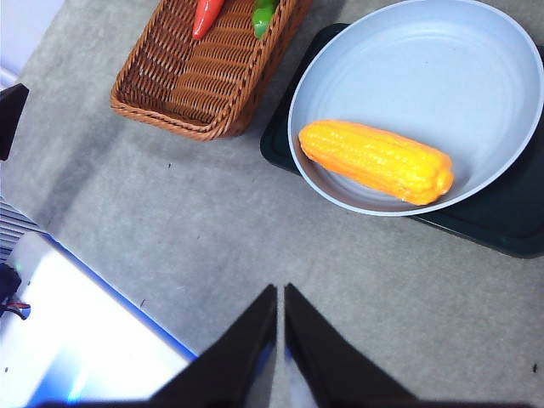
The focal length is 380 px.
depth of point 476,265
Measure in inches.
10.9 in or so.

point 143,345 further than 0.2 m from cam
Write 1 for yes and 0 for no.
1

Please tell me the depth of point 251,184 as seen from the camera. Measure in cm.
Estimated at 39.4 cm.

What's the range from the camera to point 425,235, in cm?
It's about 30.1 cm away.

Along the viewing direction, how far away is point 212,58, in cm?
Point 212,58 sits about 47.8 cm away.

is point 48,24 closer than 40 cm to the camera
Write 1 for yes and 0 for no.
0

